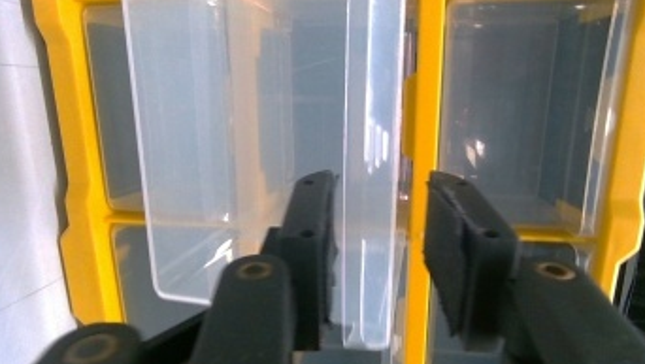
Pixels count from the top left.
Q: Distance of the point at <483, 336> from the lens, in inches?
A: approximately 3.0 inches
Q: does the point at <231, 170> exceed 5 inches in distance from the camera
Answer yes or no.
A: yes
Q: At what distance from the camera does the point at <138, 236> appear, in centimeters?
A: approximately 24.7 centimeters
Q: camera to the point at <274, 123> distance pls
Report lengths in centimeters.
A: approximately 21.9 centimeters
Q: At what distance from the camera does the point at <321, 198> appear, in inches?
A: approximately 3.8 inches
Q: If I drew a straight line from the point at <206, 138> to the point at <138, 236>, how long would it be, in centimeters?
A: approximately 8.3 centimeters
